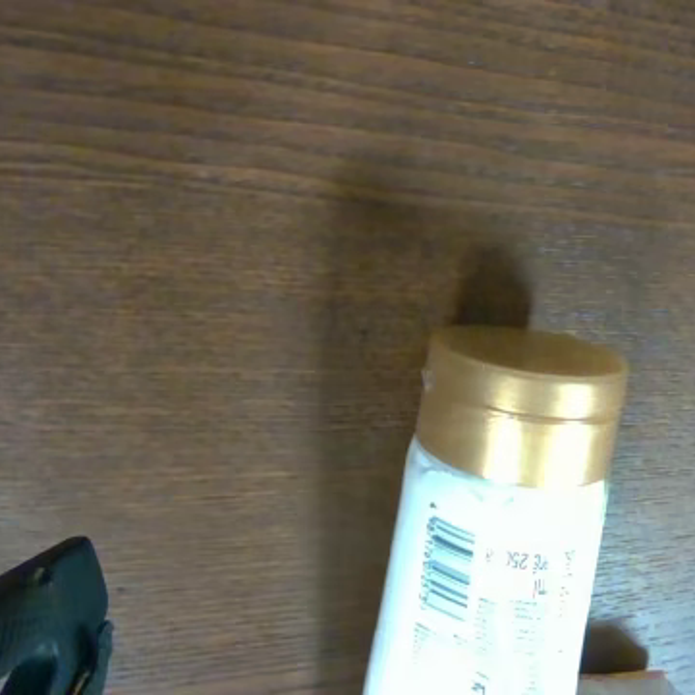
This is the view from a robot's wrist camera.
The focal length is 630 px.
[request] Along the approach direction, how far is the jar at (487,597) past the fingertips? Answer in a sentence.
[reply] Counting only the direction the gripper points, the jar at (487,597) is ahead of the jaw tips by 34 millimeters.
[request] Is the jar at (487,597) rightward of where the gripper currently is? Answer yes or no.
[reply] Yes
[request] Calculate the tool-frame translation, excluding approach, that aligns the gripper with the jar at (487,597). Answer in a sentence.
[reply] It's 16 millimeters right and 43 millimeters down in the gripper's frame.
